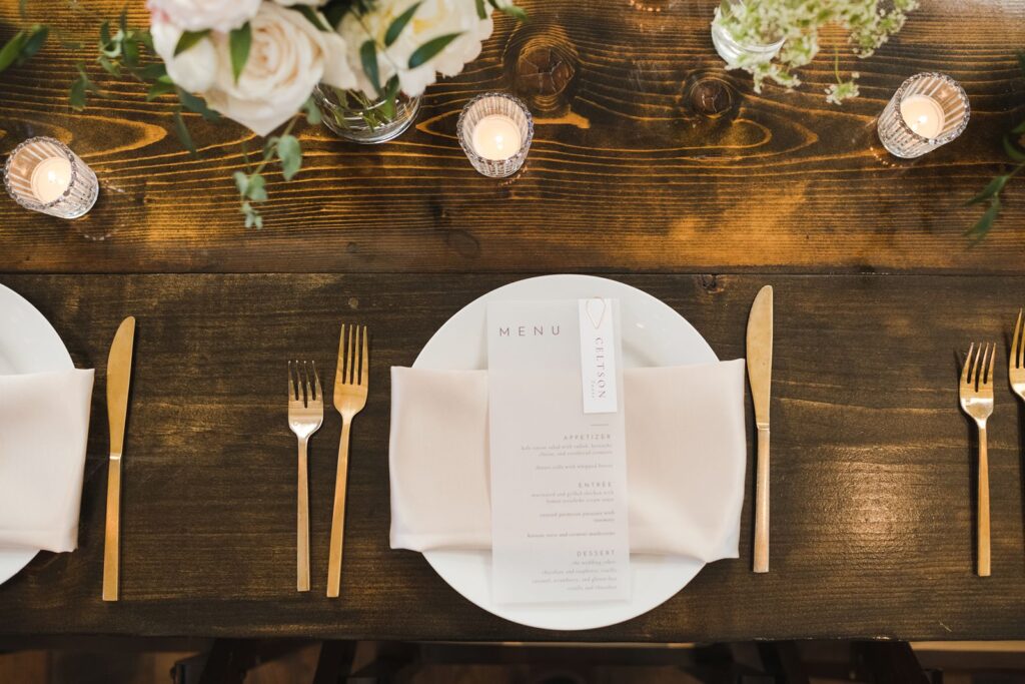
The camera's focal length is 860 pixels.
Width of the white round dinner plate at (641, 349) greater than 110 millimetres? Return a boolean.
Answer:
True
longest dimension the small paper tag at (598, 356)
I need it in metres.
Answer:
Around 0.088 metres
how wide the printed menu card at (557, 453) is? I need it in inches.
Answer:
Around 4.0 inches
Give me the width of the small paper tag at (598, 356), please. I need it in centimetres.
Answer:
Around 2.7 centimetres
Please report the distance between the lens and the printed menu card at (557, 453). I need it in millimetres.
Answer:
Around 657 millimetres
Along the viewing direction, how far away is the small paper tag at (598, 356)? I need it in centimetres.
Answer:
Around 66.1 centimetres
